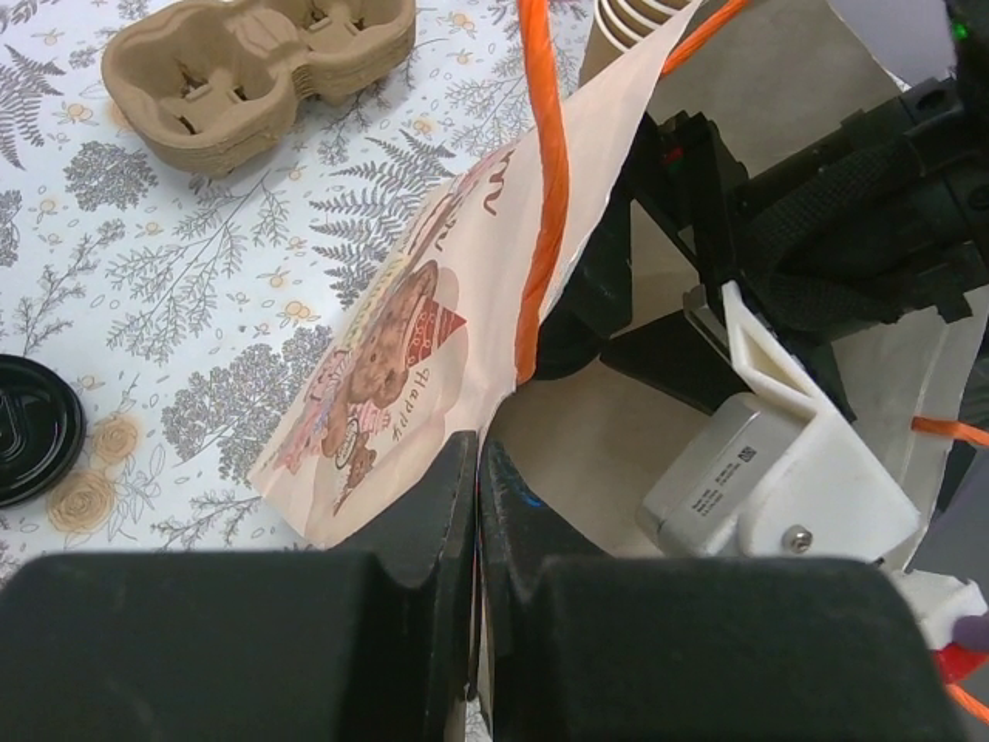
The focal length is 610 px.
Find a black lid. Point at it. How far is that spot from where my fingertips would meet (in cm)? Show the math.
Where the fingertips would meet: at (476, 450), depth ~ 14.9 cm
Black lid: at (42, 424), depth ~ 36.2 cm
Ahead = object depth - fingertip depth = 36.2 - 14.9 = 21.3 cm
Right of the fingertips ~ -26.4 cm
Down from the fingertips ~ 1.1 cm
Distance = sqrt(ahead**2 + right**2 + down**2) = sqrt(21.3**2 + (-26.4)**2 + 1.1**2) = 33.9 cm
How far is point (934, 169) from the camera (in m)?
0.146
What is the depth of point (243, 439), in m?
0.395
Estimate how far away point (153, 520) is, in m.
0.374
